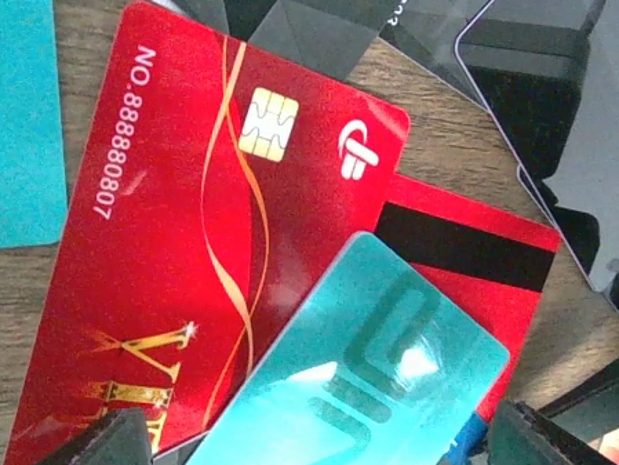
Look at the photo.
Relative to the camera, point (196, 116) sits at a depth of 88 mm.
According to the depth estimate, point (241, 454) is 105 mm from the camera.
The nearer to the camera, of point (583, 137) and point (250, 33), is point (250, 33).
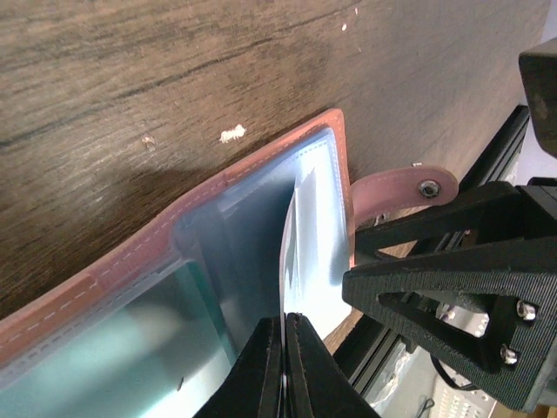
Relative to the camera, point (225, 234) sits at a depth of 96 mm.
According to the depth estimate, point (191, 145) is 88 mm from the camera.
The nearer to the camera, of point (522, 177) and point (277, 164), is point (277, 164).
